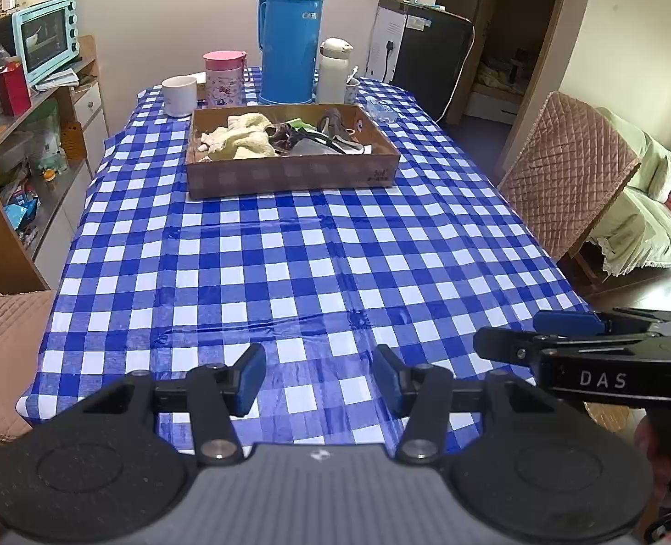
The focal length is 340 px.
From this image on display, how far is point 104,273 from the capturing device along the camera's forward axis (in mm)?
368

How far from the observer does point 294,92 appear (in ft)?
2.297

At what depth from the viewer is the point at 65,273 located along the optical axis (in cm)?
35.4

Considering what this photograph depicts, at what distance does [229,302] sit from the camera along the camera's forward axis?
37.7 centimetres

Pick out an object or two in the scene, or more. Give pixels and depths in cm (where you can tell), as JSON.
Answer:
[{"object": "white bottle", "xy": [335, 71], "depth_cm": 66.3}, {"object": "shallow cardboard tray", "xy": [293, 179], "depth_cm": 51.1}, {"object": "white mug", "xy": [179, 96], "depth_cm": 62.7}, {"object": "pink lidded cup", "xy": [225, 79], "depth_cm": 63.9}, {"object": "draped sofa", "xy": [651, 197]}, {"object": "blue thermos", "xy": [289, 41], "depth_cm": 60.3}]

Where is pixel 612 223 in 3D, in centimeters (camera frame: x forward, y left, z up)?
(154.1, -167.6, 28.5)

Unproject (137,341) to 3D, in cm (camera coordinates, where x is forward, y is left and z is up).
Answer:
(32.1, 21.2, -7.5)

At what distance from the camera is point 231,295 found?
0.383 meters

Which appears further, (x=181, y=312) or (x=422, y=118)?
(x=422, y=118)

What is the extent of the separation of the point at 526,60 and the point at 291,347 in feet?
14.115

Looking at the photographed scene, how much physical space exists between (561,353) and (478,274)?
363mm

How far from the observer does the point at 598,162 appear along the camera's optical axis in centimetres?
80.1

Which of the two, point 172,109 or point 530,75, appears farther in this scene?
point 530,75

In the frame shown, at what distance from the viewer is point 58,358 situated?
281 millimetres

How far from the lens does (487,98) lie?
293.4 cm

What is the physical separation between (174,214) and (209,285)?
0.148 meters

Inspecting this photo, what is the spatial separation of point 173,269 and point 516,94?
3892 millimetres

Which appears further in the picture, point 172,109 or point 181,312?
point 172,109
